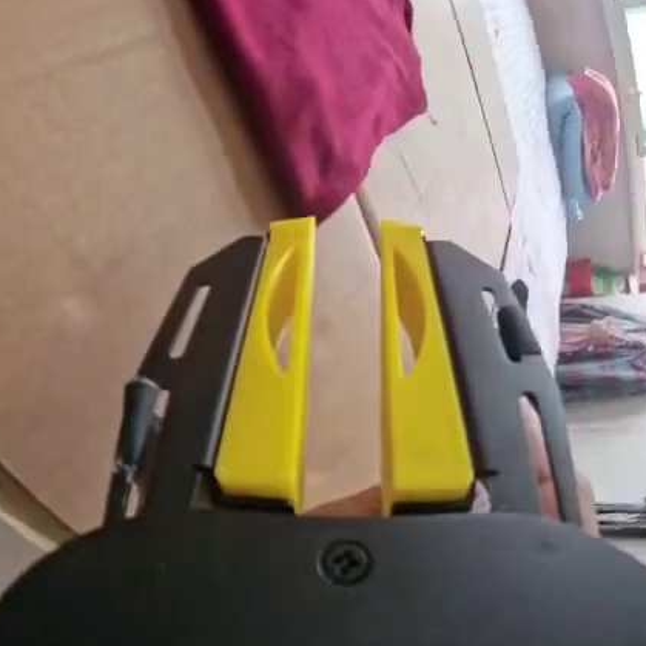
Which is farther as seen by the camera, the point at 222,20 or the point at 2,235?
the point at 222,20

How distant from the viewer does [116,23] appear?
210 mm

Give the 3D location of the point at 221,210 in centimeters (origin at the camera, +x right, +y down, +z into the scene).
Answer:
(-7.2, -7.7, 29.3)

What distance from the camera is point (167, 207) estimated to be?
25.8 cm

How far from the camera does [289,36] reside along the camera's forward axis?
0.995 ft

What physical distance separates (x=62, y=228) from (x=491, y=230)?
0.912 m

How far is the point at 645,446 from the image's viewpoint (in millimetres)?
2212

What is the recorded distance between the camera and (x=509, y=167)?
116.2cm

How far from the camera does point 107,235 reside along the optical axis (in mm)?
226

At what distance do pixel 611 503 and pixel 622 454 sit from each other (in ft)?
1.133

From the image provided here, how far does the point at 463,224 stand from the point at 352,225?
39.2cm

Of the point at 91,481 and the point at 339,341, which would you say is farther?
the point at 339,341

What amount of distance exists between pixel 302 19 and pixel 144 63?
164 mm

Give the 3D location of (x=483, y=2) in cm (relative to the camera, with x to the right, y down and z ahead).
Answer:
(60.3, -116.7, 124.0)

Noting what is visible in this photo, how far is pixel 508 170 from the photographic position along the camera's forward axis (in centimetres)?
113.9

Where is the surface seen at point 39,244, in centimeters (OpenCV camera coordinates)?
(-14.8, -3.4, 19.6)

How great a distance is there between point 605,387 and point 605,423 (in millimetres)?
239

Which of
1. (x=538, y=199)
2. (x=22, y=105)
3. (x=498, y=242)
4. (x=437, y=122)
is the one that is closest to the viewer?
(x=22, y=105)

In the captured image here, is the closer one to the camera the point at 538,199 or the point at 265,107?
the point at 265,107

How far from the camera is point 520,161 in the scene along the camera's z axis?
4.639 ft

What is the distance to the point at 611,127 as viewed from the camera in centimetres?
230.5

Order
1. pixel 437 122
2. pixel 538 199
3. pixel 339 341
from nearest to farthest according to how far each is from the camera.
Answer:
pixel 339 341 → pixel 437 122 → pixel 538 199

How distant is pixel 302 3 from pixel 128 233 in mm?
261
